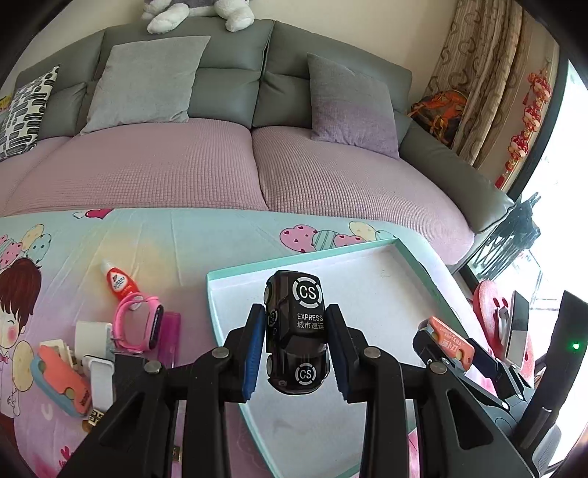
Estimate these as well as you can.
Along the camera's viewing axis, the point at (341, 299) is 0.266 m out.
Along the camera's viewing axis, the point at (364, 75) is 0.690 m out.
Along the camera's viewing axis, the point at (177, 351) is 0.179 m out.
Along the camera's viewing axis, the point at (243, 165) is 0.474 m out.
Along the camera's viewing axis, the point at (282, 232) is 0.326 m out.
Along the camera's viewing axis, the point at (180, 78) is 0.497 m out.
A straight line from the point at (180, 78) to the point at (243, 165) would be 0.444 m long.
